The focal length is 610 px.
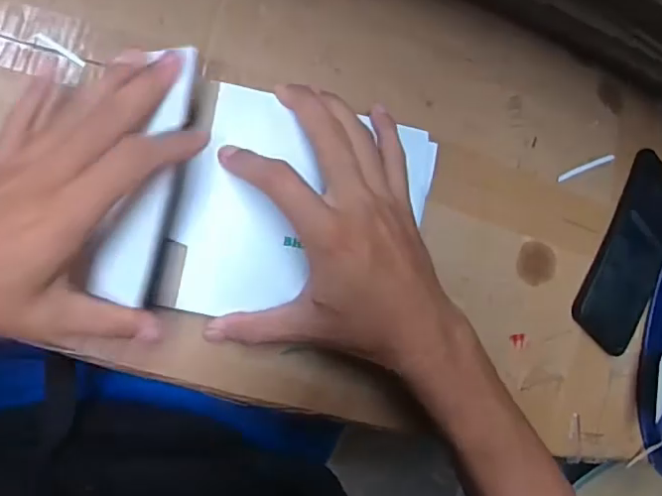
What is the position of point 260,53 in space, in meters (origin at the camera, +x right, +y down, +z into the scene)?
(-0.043, -0.126, 0.384)

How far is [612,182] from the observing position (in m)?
0.490

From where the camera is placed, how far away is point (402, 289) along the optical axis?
1.132 feet

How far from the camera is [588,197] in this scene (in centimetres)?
48.0

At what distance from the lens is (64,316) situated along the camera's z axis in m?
0.274

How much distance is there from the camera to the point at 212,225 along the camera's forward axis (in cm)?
36.3

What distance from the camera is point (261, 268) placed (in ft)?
1.228

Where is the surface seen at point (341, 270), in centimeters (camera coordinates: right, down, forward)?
(0.6, 1.2, 33.8)

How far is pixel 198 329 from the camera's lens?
1.212ft

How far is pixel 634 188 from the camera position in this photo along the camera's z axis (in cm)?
50.1

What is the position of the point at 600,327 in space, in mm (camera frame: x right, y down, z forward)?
(232, 71, 480)

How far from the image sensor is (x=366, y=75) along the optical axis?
410mm
